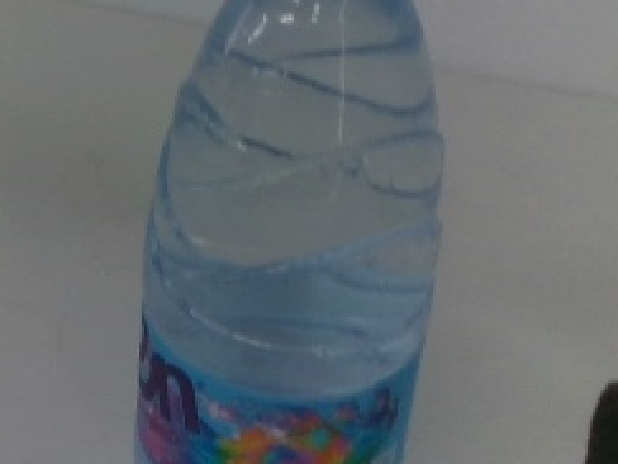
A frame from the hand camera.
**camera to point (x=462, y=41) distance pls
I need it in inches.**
Looks like 20.2 in.

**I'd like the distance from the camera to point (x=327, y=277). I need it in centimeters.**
I'd say 22.2 cm.

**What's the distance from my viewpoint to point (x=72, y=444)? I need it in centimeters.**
29.5 cm or so.

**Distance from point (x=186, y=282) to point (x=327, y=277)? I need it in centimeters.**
Just about 3.0 cm.

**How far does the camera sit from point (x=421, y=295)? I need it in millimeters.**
Estimated at 246 mm.

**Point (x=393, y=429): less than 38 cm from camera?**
yes

